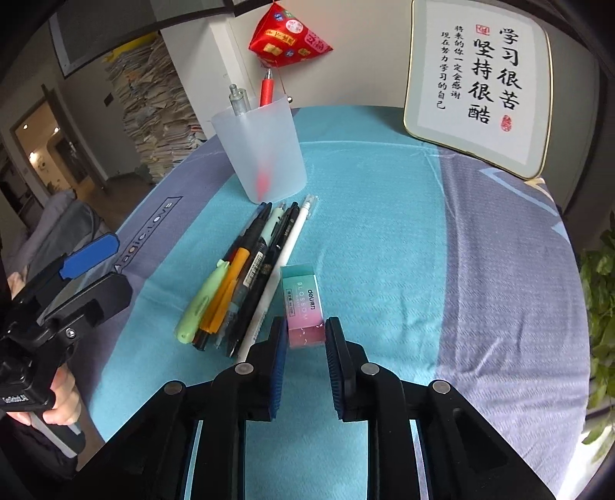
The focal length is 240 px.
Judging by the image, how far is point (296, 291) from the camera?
0.135 metres

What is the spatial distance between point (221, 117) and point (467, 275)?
254 mm

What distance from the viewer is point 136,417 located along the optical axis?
47 mm

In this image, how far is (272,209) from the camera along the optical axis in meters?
0.223

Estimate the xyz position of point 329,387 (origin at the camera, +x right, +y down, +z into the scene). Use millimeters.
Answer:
(13, 69, 119)

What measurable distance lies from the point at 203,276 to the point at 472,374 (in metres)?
0.211

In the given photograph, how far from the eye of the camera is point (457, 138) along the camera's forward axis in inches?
8.50

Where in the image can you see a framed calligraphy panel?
[481,85]

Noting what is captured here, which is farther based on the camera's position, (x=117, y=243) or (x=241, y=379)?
(x=117, y=243)

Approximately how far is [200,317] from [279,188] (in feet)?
0.455

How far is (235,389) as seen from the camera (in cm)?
6.7

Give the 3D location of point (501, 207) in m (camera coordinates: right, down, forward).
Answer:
(0.186, -0.052, 0.164)

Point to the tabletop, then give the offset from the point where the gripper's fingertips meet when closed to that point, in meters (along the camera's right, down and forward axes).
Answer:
(404, 239), offset (0.074, -0.054, 0.039)

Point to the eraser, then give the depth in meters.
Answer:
[303, 304], 0.130 meters

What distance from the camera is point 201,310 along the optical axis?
0.478 feet

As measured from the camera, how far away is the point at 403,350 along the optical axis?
0.397 ft

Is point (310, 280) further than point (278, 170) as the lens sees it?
No

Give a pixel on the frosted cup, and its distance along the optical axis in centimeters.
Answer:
(265, 154), 18.8 centimeters

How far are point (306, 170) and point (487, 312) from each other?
22.4cm

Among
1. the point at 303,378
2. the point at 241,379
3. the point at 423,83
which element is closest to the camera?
the point at 241,379

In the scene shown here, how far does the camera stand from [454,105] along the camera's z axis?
0.198 meters
